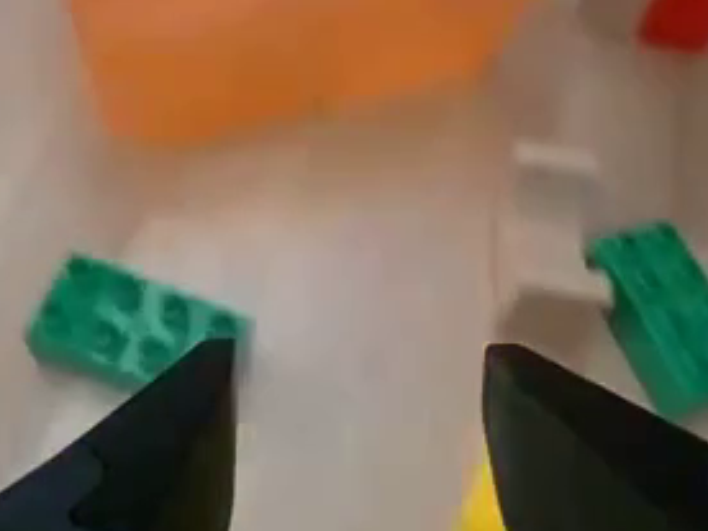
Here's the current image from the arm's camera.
### Order pixel (170, 301) and pixel (463, 132) by distance to the camera: which is closest?
pixel (170, 301)

### Depth estimate for pixel (452, 450), please.
around 0.27 m

### how far away is pixel (604, 296) from the camera in this shot
around 0.28 m

### Depth to pixel (80, 227), please.
around 0.29 m

### What's the depth to pixel (14, 152)?
around 0.30 m

